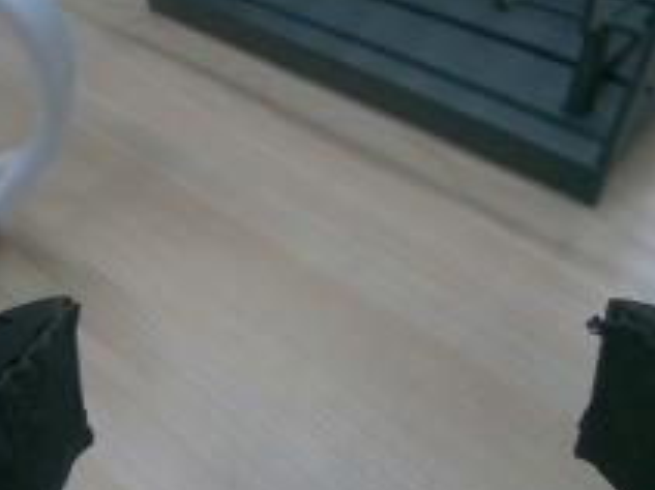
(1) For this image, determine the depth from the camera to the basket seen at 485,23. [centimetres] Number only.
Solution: 24.6
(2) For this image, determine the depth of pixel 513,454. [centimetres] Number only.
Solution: 15.3
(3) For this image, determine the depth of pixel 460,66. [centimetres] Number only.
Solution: 23.8
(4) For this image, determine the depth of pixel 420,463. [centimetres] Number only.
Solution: 15.1
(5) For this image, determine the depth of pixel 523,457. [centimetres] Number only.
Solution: 15.3
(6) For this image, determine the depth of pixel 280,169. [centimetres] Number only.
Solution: 23.0
